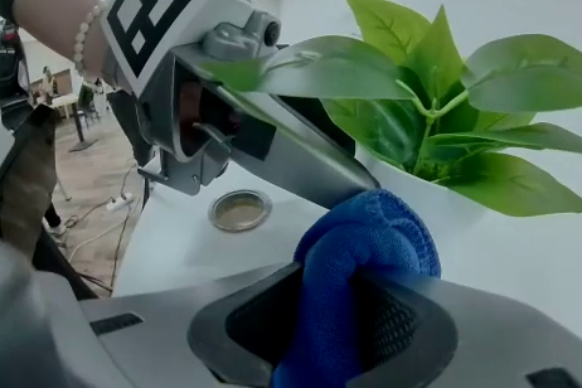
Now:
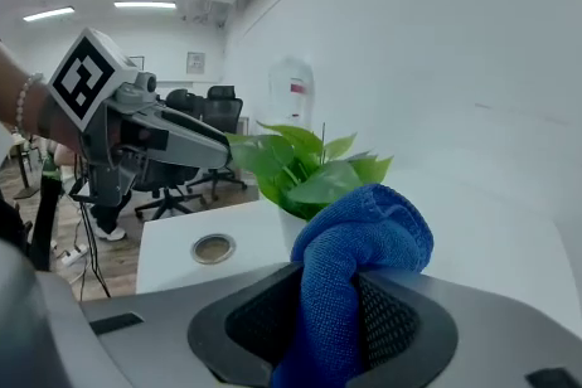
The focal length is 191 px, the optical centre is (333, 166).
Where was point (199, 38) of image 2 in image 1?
[254, 0]
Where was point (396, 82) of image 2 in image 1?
[477, 43]
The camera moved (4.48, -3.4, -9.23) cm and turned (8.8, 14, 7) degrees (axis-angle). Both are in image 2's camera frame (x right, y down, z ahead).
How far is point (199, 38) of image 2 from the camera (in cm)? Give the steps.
Same point in image 1: (254, 0)
Lens distortion: too large to triangulate
Estimated depth ≈ 360.9 cm
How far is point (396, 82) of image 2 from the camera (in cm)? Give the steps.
Same point in image 1: (477, 43)
Lens distortion: too large to triangulate
Estimated depth ≈ 82.7 cm
